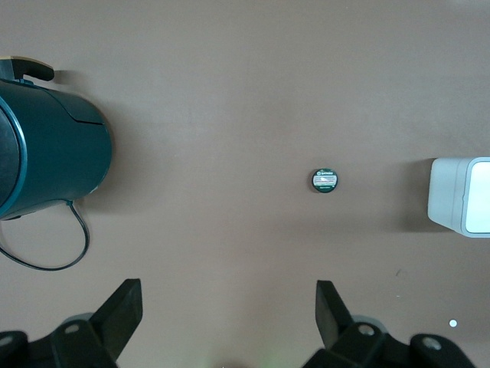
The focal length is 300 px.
### Tell me if the black round disc is wider than 40 mm.
yes

### Checking: how far is the large dark teal cylinder from my camera right now?
431 mm

### how far is the large dark teal cylinder at pixel (46, 153) from the black round disc at pixel (324, 181) in real life
502 mm

